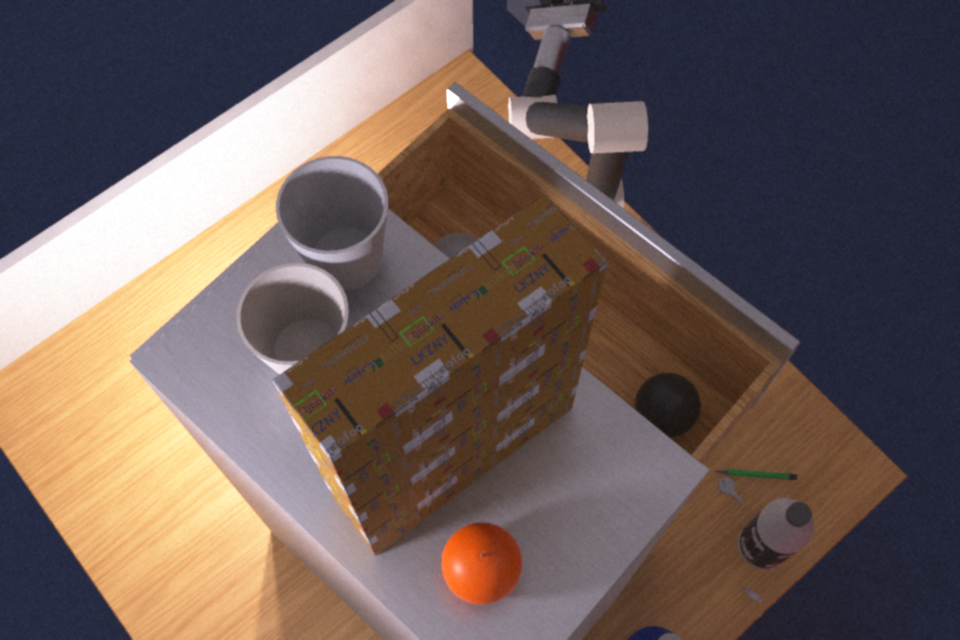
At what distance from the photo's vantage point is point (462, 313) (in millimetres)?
633

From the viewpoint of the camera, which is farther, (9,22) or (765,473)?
(9,22)

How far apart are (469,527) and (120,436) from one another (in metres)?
0.942

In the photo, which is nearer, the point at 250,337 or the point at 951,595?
the point at 250,337

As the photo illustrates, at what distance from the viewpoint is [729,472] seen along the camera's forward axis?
61.46 inches

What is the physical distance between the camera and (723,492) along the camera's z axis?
155.4 centimetres

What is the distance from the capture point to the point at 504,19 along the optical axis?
2.787m

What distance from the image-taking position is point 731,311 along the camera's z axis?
958 millimetres

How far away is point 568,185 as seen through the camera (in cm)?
100.7

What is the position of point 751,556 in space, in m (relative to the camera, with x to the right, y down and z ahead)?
(0.377, 0.328, 1.481)

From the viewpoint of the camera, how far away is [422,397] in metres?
0.618

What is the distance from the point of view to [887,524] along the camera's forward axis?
88.83 inches

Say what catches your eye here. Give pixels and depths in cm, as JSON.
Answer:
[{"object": "key", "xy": [728, 488], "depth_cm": 155.7}, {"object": "cup", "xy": [336, 217], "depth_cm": 95.1}]

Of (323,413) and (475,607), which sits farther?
(475,607)

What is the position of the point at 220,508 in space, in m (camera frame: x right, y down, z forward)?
(-0.377, 0.274, 1.550)

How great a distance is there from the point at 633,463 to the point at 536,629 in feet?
0.514

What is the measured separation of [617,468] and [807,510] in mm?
566

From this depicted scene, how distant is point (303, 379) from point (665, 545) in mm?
1024
